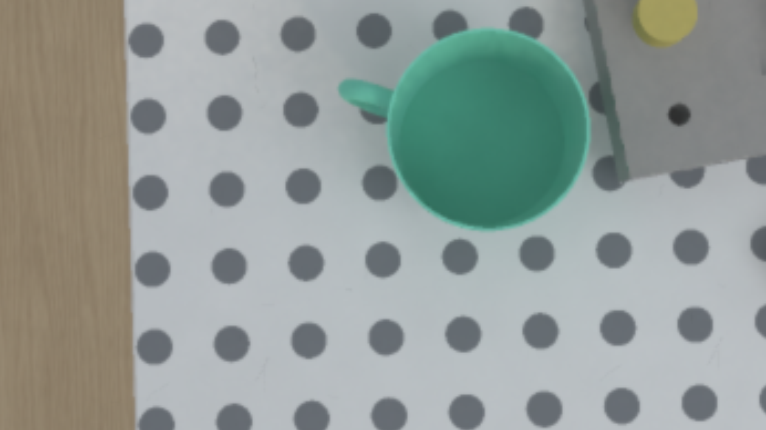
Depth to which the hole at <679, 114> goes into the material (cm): 2.0cm
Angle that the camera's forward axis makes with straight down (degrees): 3 degrees
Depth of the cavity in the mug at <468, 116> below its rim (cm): 7.0cm
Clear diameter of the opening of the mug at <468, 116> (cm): 9.3cm
